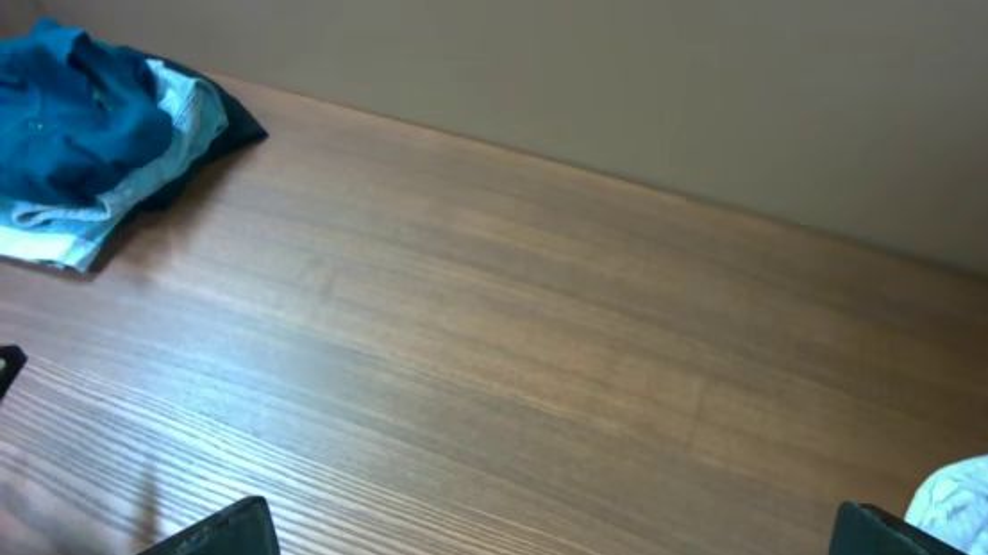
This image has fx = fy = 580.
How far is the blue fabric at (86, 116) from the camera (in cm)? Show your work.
Physical size ≈ 19.0 cm
Edge pixels: (86, 34), (86, 204)
Size in the image = 204 - 34 = 170 px
Depth = focal length · physical size / size in the image = 580 · 19.0 / 170 = 64.8 cm
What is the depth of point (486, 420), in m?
0.59
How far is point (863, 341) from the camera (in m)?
0.69
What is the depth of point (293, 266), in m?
0.69
